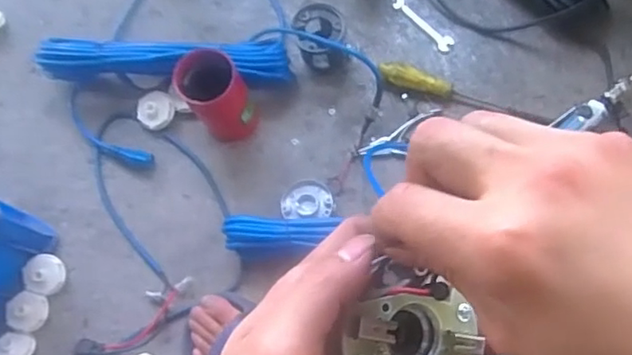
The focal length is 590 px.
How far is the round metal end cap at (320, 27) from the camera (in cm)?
83.9
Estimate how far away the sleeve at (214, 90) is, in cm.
79.0
